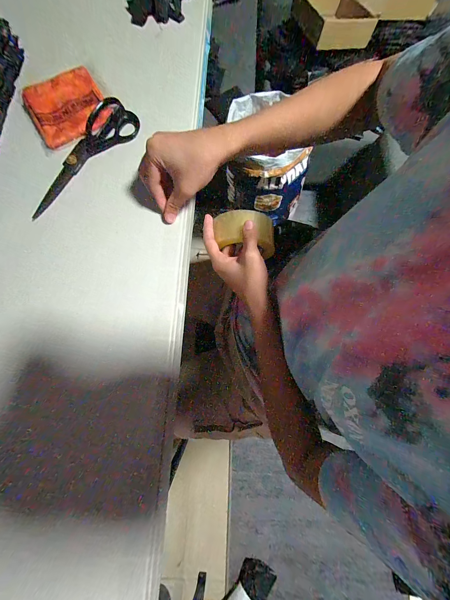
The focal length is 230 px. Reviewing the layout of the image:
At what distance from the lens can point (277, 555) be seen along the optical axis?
878 mm

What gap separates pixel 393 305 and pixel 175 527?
4.095ft

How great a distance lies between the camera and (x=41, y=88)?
0.40 metres

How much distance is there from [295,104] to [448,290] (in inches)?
12.02

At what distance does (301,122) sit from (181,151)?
174 mm

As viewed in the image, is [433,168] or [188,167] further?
[188,167]

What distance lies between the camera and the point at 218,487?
3.579 ft

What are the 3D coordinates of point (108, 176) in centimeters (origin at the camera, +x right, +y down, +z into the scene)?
(-19.1, -20.1, 37.8)

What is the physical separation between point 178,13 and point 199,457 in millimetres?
1494

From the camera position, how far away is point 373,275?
0.21 m

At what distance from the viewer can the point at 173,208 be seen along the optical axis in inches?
13.60

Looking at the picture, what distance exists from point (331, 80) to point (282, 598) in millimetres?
1477

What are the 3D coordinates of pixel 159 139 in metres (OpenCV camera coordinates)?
(-0.082, -0.203, 0.292)

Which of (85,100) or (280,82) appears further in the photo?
(280,82)

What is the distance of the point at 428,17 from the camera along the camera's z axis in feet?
2.81

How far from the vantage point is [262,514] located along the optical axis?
35.84 inches

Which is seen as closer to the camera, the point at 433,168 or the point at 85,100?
the point at 433,168

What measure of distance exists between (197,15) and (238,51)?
1.435 feet

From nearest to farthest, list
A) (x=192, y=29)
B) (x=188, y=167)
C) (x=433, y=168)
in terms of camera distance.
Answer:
(x=433, y=168) < (x=188, y=167) < (x=192, y=29)

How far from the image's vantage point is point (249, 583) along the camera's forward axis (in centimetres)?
84.8

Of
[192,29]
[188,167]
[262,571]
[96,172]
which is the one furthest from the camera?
[262,571]

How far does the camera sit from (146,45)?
0.47 meters

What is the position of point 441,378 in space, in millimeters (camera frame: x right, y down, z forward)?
(150, 55, 161)
